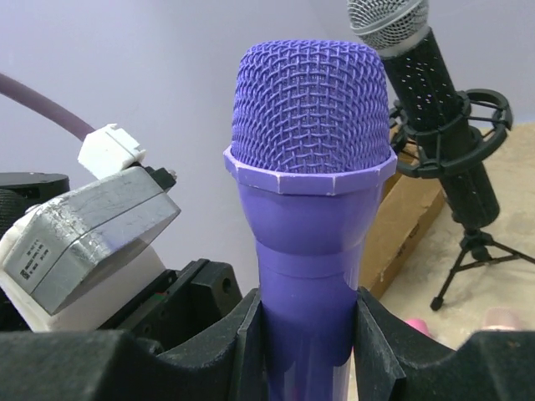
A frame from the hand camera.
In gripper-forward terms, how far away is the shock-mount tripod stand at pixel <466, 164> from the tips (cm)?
12.6

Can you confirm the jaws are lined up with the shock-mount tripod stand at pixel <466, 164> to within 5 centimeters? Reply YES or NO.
NO

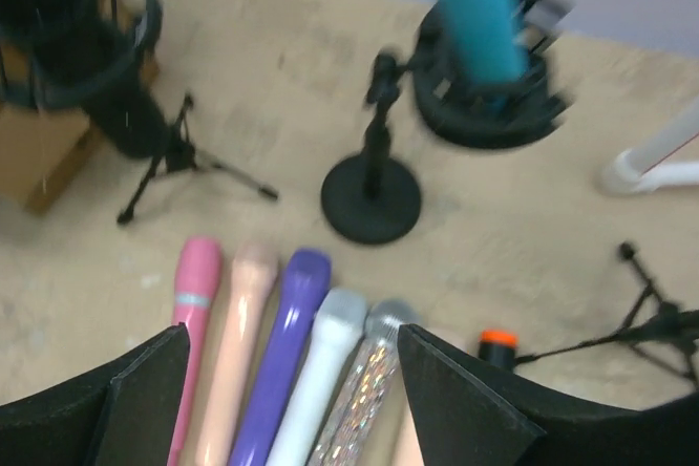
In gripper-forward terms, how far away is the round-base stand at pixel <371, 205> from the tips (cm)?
28.5

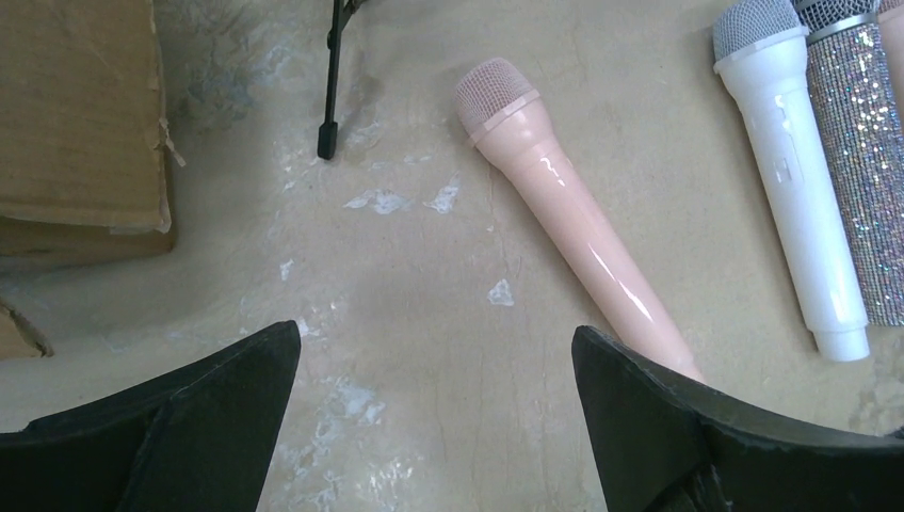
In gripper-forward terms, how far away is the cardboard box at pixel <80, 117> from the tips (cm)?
7.3

